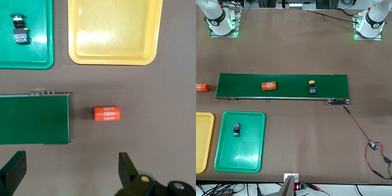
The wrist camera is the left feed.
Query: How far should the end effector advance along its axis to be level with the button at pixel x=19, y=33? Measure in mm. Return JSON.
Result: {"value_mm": 303}
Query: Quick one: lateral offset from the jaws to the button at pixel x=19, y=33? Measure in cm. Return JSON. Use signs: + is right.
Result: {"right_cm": -16.7}
